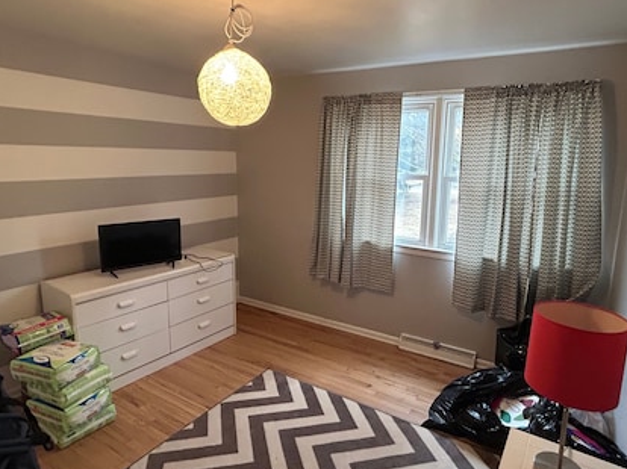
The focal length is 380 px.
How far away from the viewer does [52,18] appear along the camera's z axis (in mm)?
2128

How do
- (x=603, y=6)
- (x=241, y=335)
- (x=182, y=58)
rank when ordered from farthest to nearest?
(x=241, y=335), (x=182, y=58), (x=603, y=6)

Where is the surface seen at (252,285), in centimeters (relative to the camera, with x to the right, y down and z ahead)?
(-63, 53, 406)

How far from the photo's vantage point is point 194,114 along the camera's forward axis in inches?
136

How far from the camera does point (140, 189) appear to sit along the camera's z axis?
311 centimetres

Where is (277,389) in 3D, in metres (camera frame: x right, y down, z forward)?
(-0.23, 1.05, 2.60)

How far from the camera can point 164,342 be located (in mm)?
2870

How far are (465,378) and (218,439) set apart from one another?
151cm

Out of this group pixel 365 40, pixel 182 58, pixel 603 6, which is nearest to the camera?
pixel 603 6

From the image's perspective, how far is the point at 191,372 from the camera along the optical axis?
2.83 m

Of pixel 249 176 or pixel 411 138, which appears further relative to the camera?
pixel 249 176

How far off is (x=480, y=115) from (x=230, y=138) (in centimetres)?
237

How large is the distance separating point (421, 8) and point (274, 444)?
7.84ft

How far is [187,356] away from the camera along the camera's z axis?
3043 mm

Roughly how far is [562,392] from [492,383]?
4.34 feet

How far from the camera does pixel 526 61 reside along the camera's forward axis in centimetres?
241

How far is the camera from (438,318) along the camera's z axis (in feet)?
9.79

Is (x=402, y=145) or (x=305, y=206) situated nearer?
(x=402, y=145)

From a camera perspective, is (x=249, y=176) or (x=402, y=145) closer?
(x=402, y=145)

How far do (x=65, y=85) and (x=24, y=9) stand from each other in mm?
619

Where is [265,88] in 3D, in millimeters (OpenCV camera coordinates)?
(-205, -659, 1690)

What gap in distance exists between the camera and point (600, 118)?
217cm

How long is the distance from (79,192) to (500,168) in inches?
116
